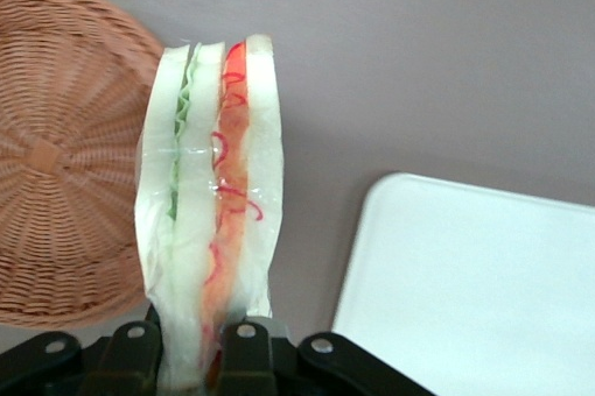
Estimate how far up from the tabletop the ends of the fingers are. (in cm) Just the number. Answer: 25.6
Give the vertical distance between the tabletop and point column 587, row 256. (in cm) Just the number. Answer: 0.0
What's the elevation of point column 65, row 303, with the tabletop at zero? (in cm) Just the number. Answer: 4.2
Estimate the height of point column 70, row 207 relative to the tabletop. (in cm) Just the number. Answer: 1.5
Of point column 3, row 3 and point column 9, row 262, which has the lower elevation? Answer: point column 9, row 262
